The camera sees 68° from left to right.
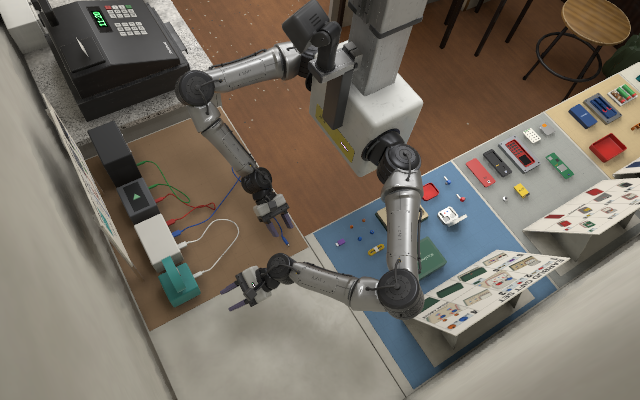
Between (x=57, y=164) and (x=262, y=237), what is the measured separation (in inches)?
25.31

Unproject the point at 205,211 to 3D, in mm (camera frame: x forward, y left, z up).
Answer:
(1591, 382, -38)

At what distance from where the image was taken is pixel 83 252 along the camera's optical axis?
1104 mm

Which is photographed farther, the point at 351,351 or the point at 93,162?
the point at 93,162

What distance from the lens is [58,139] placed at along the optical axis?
1.720m

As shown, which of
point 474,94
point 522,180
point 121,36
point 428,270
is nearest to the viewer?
point 428,270

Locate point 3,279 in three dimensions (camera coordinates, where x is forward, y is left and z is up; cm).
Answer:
(53.6, 35.5, -8.9)

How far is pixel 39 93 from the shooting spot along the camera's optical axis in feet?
6.073

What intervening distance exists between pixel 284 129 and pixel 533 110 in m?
1.606

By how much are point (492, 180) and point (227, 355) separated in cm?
109.7

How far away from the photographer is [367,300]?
113.2 centimetres

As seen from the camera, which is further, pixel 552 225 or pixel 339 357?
pixel 552 225

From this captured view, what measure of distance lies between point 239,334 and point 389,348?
1.476 ft

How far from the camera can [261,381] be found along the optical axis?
135.8cm

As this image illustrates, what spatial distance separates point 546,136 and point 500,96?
4.349ft

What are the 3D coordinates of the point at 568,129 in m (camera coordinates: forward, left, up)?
(1.896, -0.988, 0.280)

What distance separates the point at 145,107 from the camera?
5.613 ft

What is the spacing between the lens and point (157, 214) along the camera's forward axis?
5.083 feet

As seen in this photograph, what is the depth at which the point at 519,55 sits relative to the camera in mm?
3287

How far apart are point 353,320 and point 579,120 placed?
1.245m

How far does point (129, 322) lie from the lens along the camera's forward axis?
49.64 inches

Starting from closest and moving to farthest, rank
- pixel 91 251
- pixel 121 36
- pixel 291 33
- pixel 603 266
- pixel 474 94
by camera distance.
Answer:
1. pixel 291 33
2. pixel 91 251
3. pixel 603 266
4. pixel 121 36
5. pixel 474 94

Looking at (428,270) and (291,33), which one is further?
(428,270)
